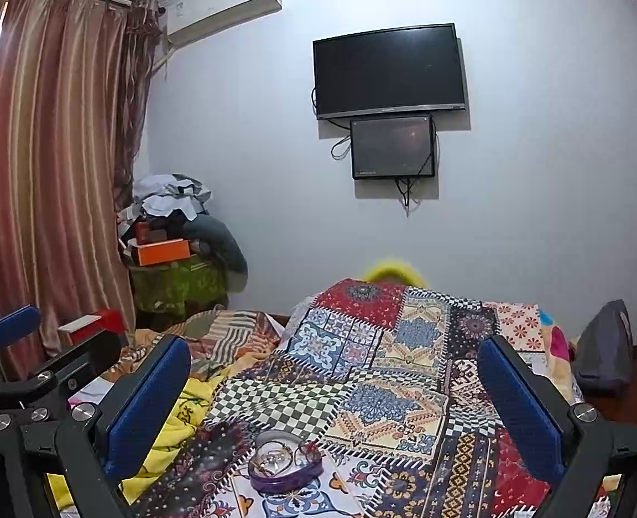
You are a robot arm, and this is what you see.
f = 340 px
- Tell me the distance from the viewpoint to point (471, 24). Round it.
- 1.2 meters
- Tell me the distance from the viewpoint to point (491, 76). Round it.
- 1.3 meters
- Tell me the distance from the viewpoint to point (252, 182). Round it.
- 1.9 meters
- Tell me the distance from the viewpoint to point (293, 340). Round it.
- 0.8 meters
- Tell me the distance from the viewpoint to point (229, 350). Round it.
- 1.2 meters
